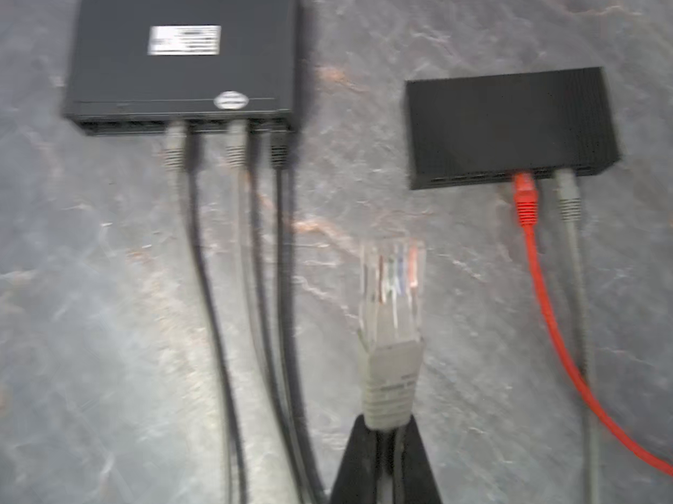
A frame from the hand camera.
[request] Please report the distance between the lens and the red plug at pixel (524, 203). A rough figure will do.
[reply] 23 cm.
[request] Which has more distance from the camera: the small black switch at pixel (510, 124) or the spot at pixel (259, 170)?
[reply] The spot at pixel (259, 170).
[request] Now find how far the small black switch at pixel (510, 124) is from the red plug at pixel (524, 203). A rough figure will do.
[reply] 5 cm.
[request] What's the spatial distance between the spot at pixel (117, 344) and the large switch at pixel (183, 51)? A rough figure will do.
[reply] 19 cm.
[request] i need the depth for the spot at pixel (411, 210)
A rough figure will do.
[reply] 26 cm.
